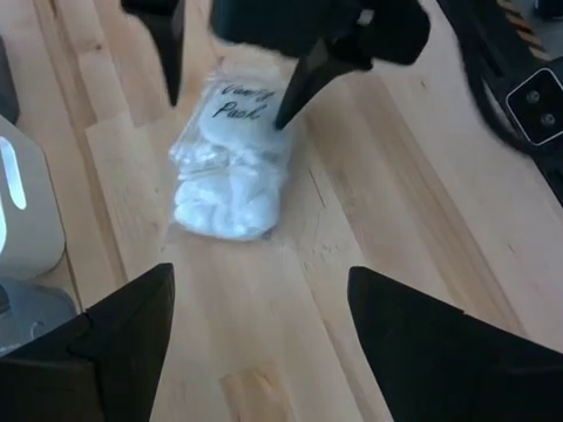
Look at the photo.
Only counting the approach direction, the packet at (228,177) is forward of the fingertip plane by 0.180 m.
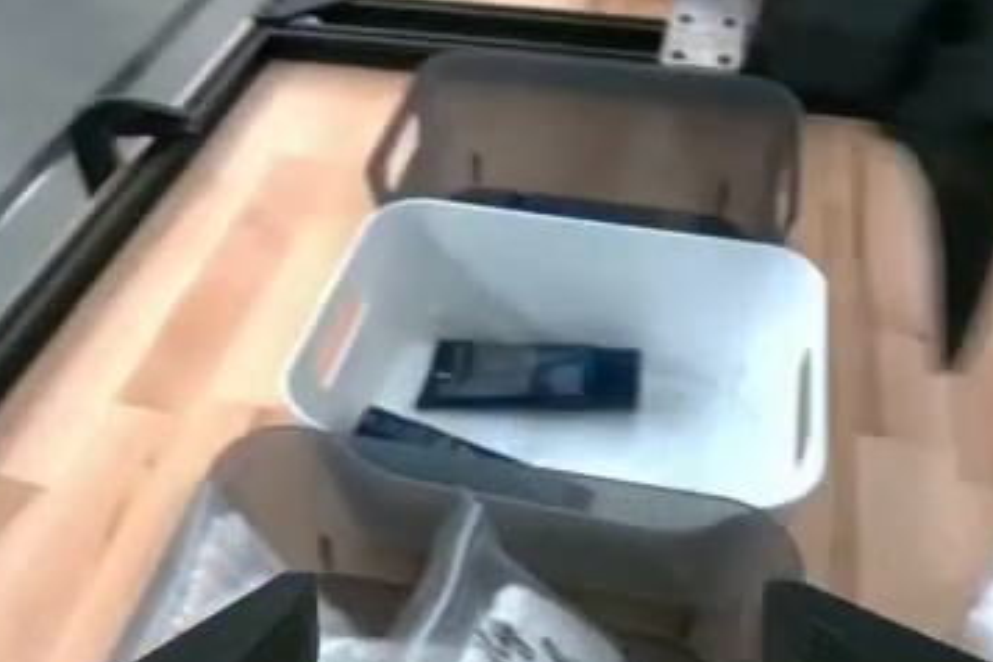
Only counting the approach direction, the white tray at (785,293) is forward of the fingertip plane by 0.282 m.
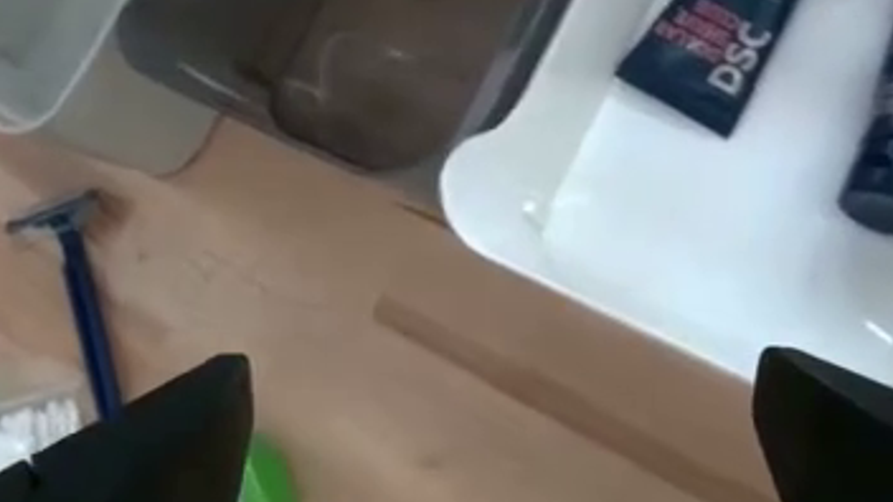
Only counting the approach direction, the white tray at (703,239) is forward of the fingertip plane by 0.167 m.
